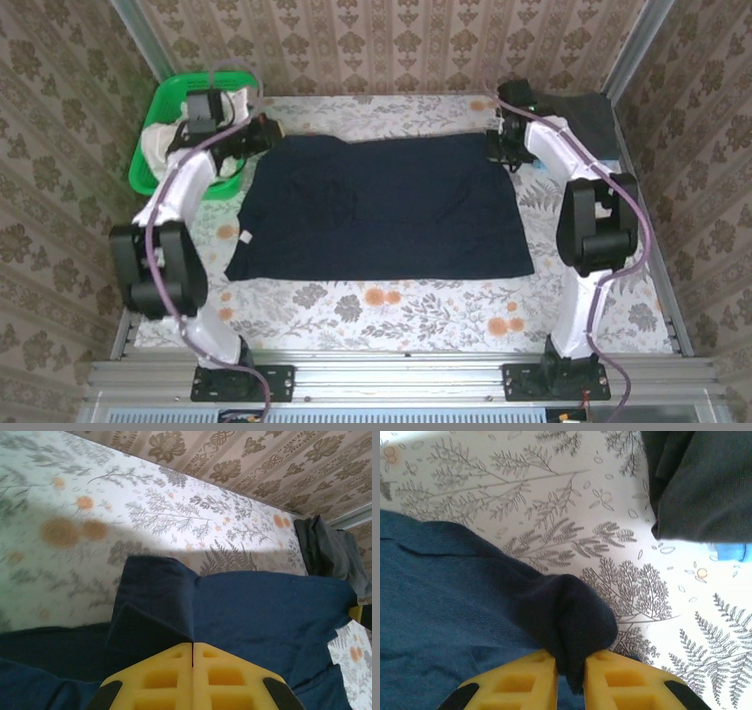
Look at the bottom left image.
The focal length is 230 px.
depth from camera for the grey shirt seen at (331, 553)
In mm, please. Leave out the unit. 555
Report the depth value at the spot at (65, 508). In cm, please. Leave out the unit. 27.8
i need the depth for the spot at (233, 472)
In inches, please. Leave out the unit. 18.6
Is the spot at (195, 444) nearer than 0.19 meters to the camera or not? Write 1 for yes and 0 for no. 0
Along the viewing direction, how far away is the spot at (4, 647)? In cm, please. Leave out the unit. 20.3
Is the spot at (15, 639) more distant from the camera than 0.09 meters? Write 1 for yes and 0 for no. 1
